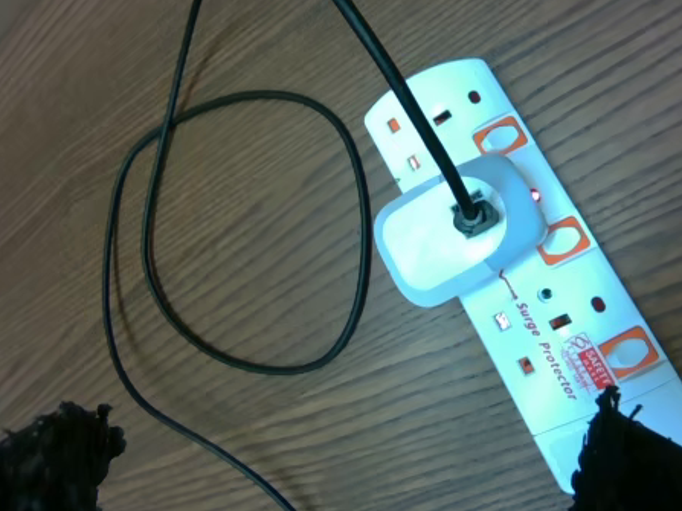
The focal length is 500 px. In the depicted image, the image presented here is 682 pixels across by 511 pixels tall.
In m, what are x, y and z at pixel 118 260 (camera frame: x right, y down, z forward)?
(-0.164, 0.003, 0.366)

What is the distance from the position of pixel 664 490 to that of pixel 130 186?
36.1 cm

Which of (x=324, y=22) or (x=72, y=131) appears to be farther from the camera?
(x=72, y=131)

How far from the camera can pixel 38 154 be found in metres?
0.403

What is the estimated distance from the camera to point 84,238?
38.1cm

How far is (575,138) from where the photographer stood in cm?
23.5

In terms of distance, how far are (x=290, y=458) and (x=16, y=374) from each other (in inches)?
10.55

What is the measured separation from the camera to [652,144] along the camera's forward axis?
8.75 inches

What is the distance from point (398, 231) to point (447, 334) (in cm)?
8.0

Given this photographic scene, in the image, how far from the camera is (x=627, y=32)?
8.90 inches

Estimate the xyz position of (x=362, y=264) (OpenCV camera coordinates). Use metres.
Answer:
(0.012, 0.005, 0.281)

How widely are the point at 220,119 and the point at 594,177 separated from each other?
22.7 centimetres

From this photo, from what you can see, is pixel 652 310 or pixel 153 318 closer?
pixel 652 310

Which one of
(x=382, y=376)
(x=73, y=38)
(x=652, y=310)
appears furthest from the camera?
(x=73, y=38)

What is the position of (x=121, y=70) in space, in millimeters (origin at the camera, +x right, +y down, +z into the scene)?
(-162, -136, 364)

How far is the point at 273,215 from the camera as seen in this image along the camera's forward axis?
1.013ft

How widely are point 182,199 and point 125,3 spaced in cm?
15.6

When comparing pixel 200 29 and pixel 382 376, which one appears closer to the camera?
pixel 382 376

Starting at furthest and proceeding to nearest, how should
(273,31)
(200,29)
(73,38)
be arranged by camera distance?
(73,38), (200,29), (273,31)

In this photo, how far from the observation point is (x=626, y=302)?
0.210 meters

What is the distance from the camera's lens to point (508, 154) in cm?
22.7

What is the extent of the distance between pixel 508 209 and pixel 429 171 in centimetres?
5.8

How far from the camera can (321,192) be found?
295 millimetres
